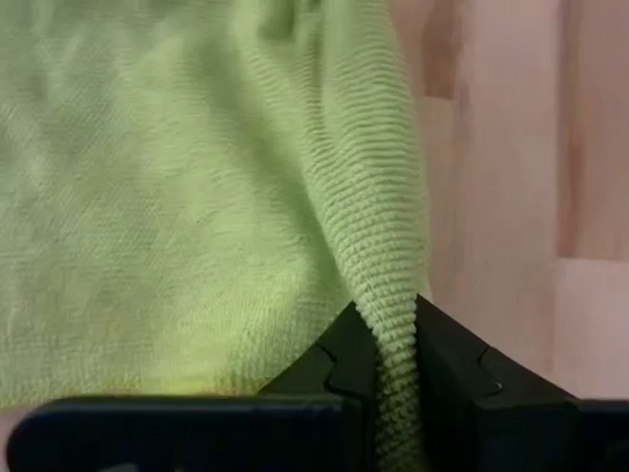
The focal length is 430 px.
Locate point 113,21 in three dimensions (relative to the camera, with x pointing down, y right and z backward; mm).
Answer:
(-67, -62, -139)

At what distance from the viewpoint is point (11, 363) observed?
0.13 meters

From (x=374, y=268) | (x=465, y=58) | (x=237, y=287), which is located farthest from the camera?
(x=465, y=58)

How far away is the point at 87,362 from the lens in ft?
0.42

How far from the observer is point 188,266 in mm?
133

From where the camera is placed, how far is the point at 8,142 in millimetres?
133

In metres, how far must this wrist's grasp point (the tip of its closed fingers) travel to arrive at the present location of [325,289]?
0.02

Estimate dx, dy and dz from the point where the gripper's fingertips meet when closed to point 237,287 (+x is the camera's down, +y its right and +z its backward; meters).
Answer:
(-0.005, -0.044, -0.022)

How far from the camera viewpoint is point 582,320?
0.512 feet

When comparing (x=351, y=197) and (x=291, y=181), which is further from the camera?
(x=291, y=181)

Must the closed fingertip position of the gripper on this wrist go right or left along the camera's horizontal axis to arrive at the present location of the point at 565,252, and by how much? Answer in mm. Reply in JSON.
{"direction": "right", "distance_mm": 77}

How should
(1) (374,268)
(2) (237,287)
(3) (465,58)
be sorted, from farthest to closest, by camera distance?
(3) (465,58) > (2) (237,287) > (1) (374,268)

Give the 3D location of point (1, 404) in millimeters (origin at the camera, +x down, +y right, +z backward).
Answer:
(47, -86, -126)

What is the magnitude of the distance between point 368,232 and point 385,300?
1.6 cm

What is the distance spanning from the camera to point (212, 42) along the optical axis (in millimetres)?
140

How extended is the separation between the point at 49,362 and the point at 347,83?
0.11 m

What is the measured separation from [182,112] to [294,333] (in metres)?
0.08

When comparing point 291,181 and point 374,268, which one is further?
point 291,181

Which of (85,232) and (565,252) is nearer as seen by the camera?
(85,232)

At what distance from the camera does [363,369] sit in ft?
0.22

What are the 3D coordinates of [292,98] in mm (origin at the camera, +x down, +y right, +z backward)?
(-44, -7, -138)

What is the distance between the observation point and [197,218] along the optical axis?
0.438ft

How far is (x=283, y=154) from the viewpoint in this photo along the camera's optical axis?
0.14m

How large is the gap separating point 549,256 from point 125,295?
0.489 ft

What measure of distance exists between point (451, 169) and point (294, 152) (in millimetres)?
58

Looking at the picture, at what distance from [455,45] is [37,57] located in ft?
0.45

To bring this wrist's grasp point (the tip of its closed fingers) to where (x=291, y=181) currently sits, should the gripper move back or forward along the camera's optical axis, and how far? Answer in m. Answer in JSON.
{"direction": "forward", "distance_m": 0.028}
